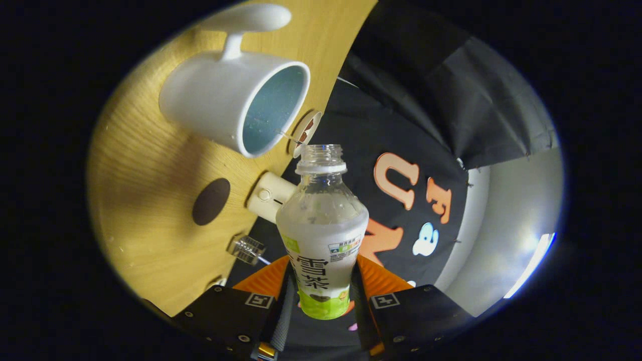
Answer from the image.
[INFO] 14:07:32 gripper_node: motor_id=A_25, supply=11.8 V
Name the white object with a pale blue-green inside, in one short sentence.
It is a mug.
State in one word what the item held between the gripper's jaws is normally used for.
Drinking
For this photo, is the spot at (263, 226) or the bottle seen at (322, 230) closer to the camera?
The bottle seen at (322, 230).
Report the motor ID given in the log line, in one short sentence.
The motor ID is A_25.
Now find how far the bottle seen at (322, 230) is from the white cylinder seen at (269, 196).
33.1 cm.
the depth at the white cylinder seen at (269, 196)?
38.2 cm.
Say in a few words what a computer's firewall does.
Filters network traffic
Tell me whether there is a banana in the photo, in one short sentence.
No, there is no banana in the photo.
